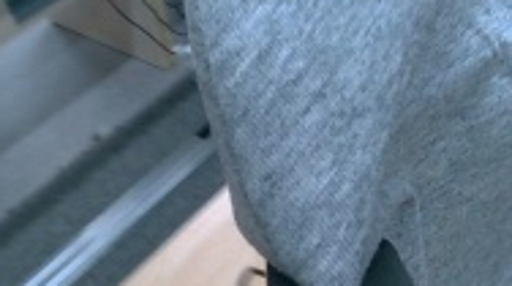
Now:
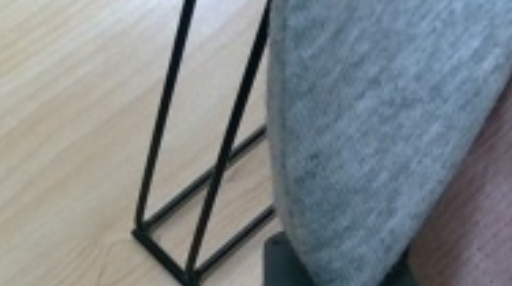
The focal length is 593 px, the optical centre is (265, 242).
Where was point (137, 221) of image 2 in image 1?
out of view
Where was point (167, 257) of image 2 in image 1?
out of view
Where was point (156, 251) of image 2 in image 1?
out of view
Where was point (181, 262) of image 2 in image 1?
out of view
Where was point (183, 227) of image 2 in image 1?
out of view
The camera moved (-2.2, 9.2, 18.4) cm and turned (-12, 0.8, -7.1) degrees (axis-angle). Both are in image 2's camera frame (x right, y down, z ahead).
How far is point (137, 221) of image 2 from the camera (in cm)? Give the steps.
In image 1: out of view, so can't triangulate
Depth by eye ~ 23.4 cm
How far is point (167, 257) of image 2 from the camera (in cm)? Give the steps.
In image 1: out of view, so can't triangulate
Depth by eye ~ 22.8 cm
